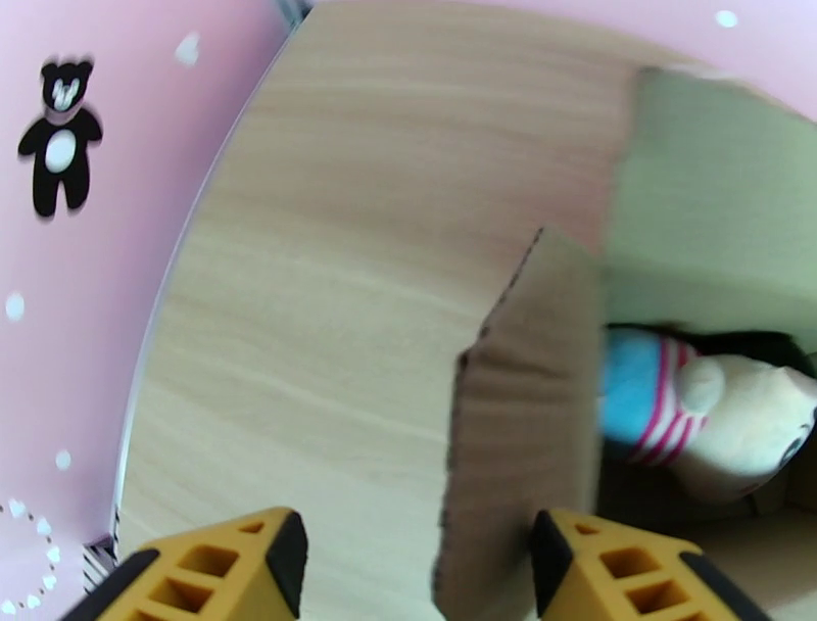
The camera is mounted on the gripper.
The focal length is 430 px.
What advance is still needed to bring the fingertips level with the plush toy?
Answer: 2.8 inches
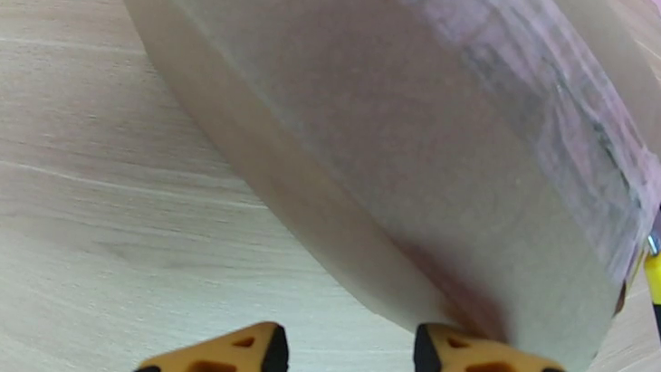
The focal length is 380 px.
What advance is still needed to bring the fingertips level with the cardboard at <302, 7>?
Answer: 0.5 inches
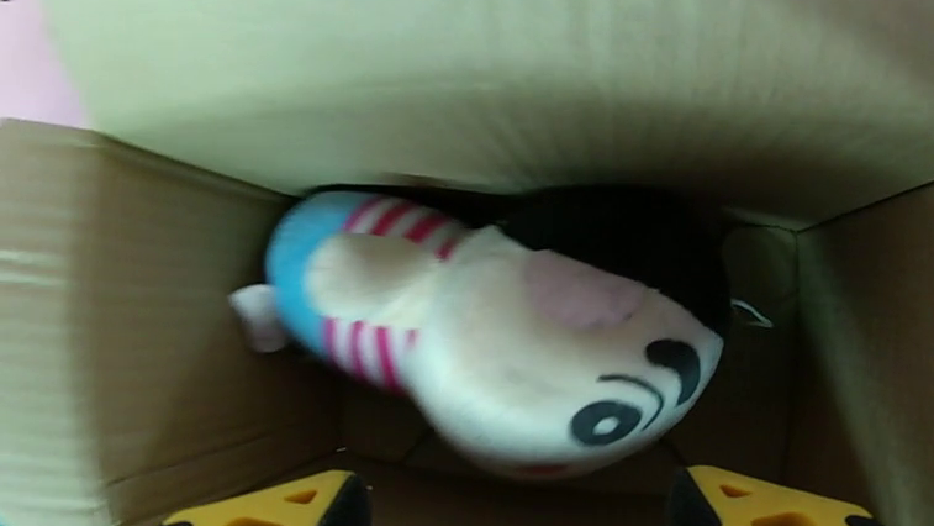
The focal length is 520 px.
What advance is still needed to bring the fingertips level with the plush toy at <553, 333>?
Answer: 1.7 inches
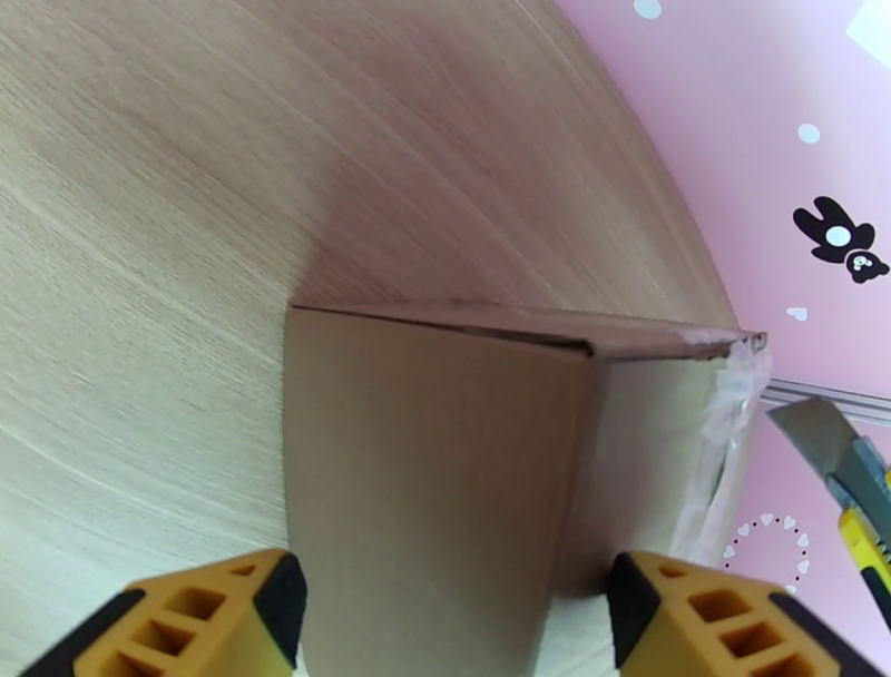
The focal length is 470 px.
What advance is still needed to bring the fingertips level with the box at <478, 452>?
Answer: 0.8 inches
